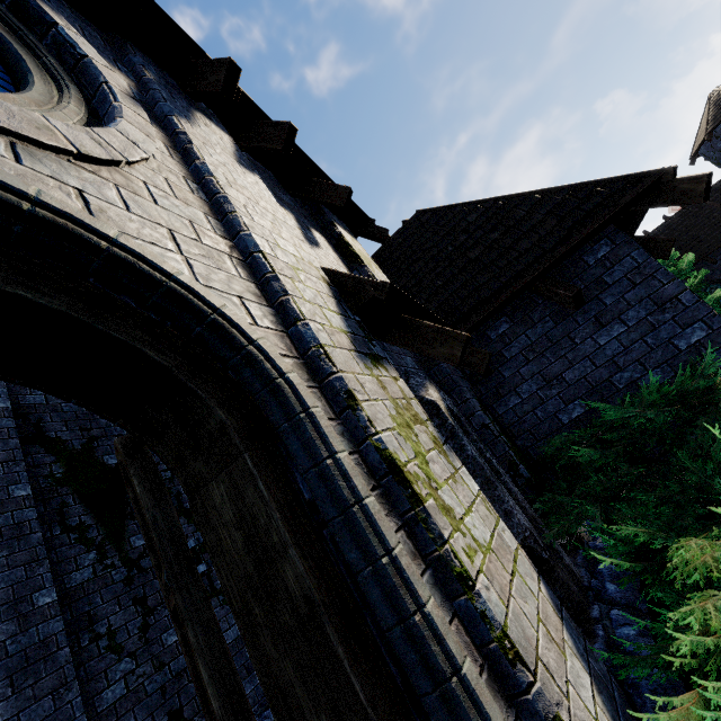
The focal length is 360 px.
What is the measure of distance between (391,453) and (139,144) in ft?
7.10

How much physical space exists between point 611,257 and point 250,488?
543 cm

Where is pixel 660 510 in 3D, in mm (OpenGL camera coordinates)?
(1830, -917, -2197)

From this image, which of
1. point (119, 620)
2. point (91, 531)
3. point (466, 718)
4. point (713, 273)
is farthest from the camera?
point (713, 273)

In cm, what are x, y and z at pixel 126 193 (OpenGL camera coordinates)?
(-107, 77, -165)

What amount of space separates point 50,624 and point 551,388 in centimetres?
707

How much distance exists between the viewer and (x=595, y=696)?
5.49 feet

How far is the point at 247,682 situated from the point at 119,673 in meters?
1.86

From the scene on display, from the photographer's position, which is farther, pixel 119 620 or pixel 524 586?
pixel 119 620

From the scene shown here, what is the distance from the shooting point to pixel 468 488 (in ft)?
7.29

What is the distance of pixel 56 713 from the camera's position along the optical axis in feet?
13.2

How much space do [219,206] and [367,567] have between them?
2.24 metres

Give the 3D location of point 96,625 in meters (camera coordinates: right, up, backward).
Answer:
(-3.63, -3.65, -4.96)

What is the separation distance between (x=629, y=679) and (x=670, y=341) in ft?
12.8

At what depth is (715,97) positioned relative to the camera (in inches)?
893

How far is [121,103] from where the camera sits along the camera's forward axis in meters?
2.22

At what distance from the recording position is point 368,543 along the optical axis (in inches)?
46.8

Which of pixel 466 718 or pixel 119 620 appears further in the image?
pixel 119 620

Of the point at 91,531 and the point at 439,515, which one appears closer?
the point at 439,515

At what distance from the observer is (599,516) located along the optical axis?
280 centimetres

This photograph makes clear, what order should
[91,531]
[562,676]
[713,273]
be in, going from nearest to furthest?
[562,676] < [91,531] < [713,273]

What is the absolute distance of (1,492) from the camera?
16.0ft

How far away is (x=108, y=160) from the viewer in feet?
5.41
